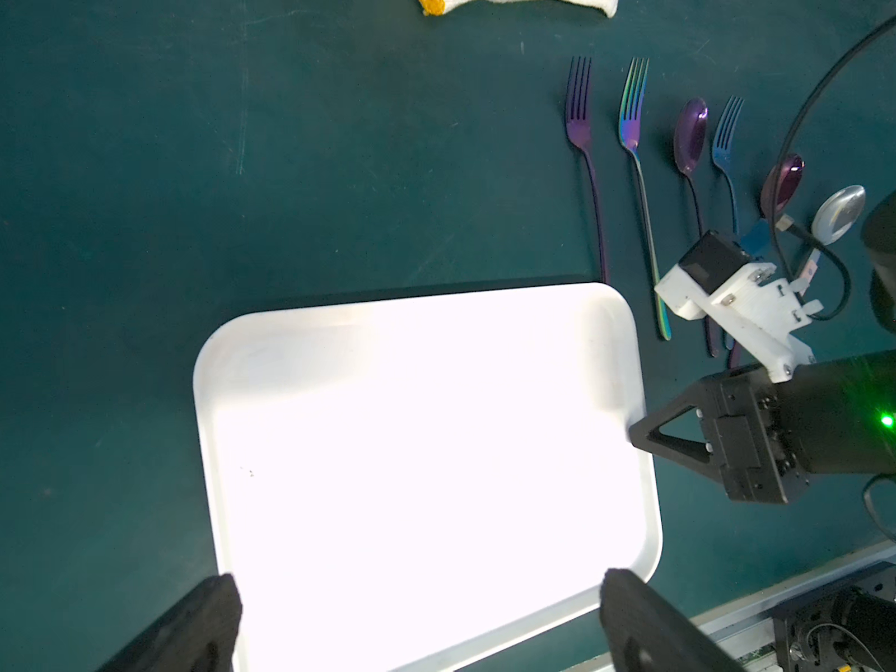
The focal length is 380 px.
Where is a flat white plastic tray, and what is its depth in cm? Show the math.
Location: (414, 435)
Edge pixels: (209, 509), (652, 458)
Apparent size = sqrt((652 - 209)^2 + (509 - 458)^2) = 446 px
Physical size ≈ 31.7 cm
Distance from the camera = focal length * physical size / apparent size = 380 * 31.7 / 446 = 27.0 cm
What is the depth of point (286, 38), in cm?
22.7
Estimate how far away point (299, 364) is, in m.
0.224
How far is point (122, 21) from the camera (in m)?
0.201
